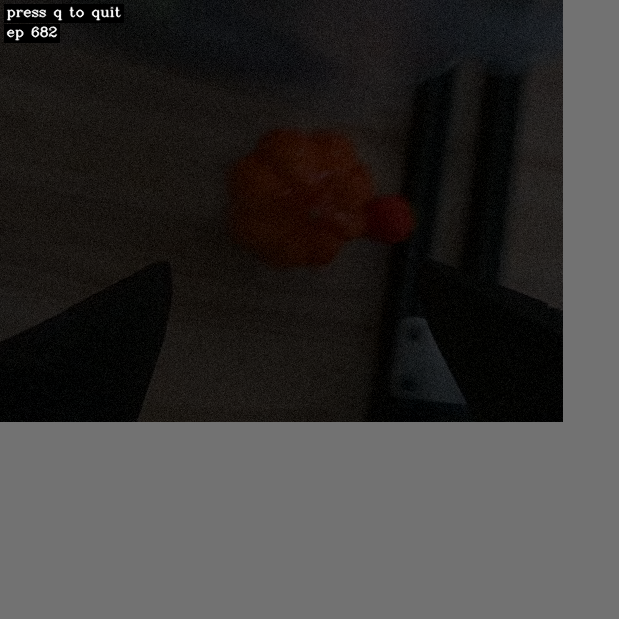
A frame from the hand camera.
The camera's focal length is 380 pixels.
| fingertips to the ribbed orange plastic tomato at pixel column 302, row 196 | 8.7cm |
